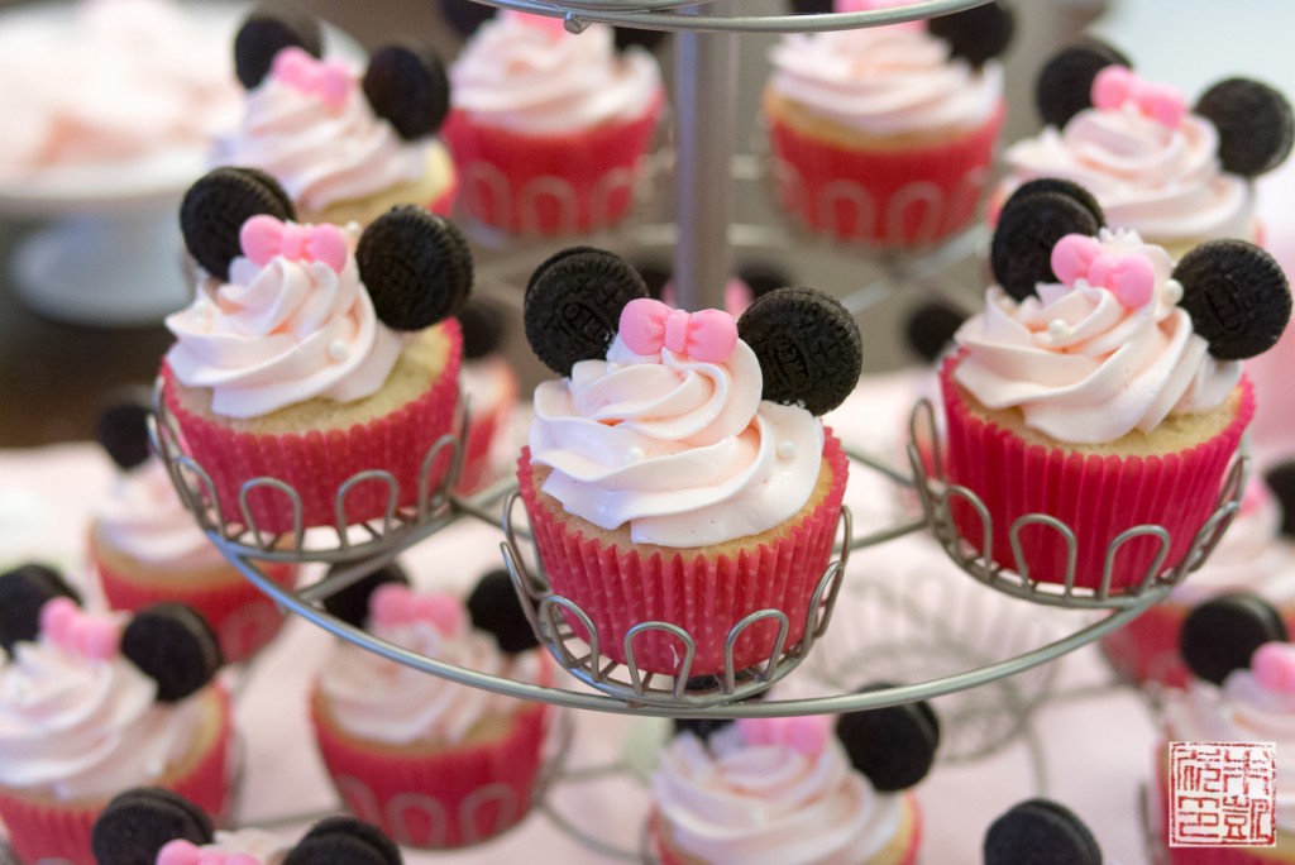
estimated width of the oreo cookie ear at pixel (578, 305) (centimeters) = 2.7
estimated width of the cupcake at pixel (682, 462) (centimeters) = 6.5
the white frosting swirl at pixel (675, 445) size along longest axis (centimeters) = 6.0
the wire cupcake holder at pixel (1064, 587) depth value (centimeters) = 53.2
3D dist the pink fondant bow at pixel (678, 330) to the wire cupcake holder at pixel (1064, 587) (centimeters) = 12.3
